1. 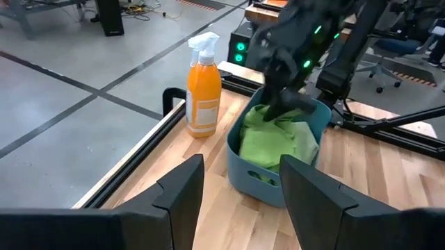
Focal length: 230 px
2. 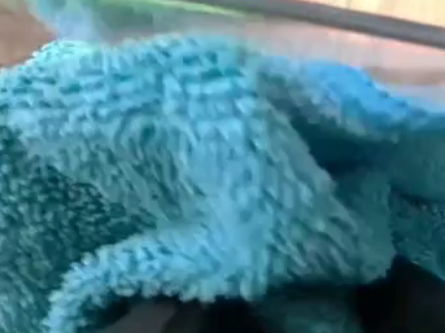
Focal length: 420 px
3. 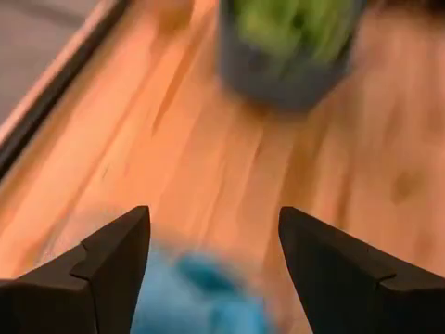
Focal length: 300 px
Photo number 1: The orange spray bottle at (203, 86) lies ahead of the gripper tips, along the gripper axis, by 393 millimetres.
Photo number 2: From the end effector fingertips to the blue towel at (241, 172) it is 46 millimetres.
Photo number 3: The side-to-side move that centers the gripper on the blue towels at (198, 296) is 4 millimetres to the left.
